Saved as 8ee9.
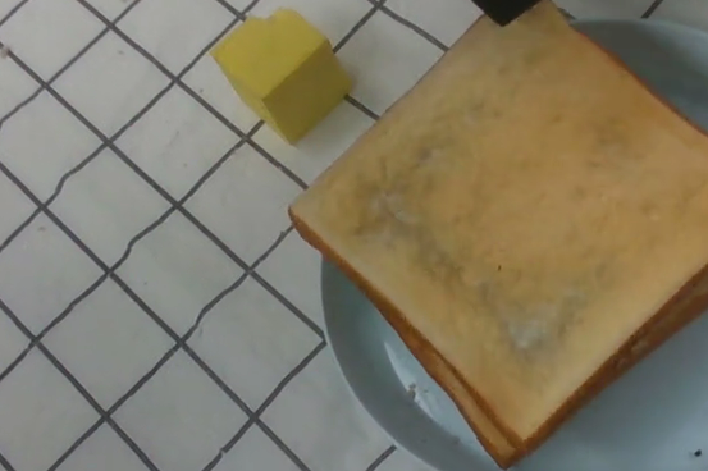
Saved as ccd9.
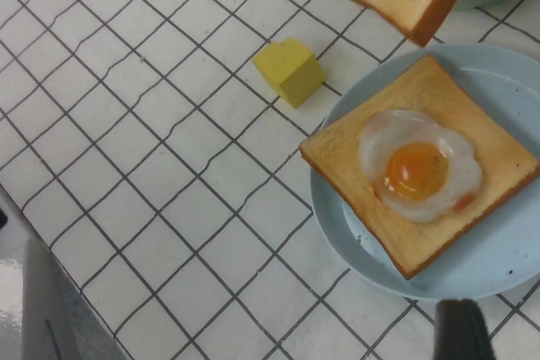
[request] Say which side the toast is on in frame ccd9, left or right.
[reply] right
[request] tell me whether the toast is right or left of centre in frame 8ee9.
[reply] right
